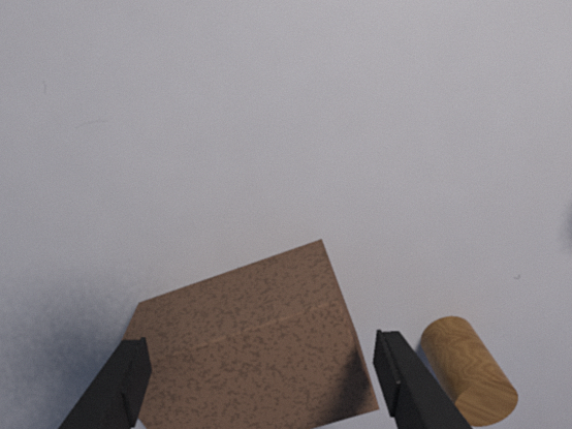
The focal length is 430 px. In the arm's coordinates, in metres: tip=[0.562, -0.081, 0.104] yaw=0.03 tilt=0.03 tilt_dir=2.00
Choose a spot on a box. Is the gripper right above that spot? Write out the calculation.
Box: at (251, 357)
Going straight down, the gripper lands at: (262, 333)
Error right in the image ≈ -0.005 m
Error up in the image ≈ -0.012 m
Image right, in the arm's axes = (cos(yaw), sin(yaw)) = (cos(0.03), sin(0.03)) = (1.000, 0.030)
Image up, in the arm's axes = (-sin(yaw), cos(yaw)) = (-0.030, 1.000)
Move = error right · image right + error up · image up = -0.005 · (1.000, 0.030) + (-0.012) · (-0.030, 1.000) = (-0.005, -0.012) m
New position = tip + move = (0.562, -0.081) + (-0.005, -0.012) = (0.557, -0.093) m
Distance to move = √((-0.005)² + (-0.012)²) = 0.013 m
Lined up (within 0.02 m)? 0.013 < 0.02, so yes
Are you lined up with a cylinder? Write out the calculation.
Cylinder: at (468, 371)
Going straight down, the gripper lands at: (262, 333)
Error right in the image ≈ 0.095 m
Error up in the image ≈ -0.037 m
Image right, in the arm's axes = (cos(yaw), sin(yaw)) = (cos(0.03), sin(0.03)) = (1.000, 0.030)
Image up, in the arm's axes = (-sin(yaw), cos(yaw)) = (-0.030, 1.000)
Move = error right · image right + error up · image up = 0.095 · (1.000, 0.030) + (-0.037) · (-0.030, 1.000) = (0.096, -0.034) m
New position = tip + move = (0.562, -0.081) + (0.096, -0.034) = (0.658, -0.115) m
Distance to move = √(0.096² + (-0.034)²) = 0.102 m
Lined up (within 0.02 m)? 0.102 ≥ 0.02, so no
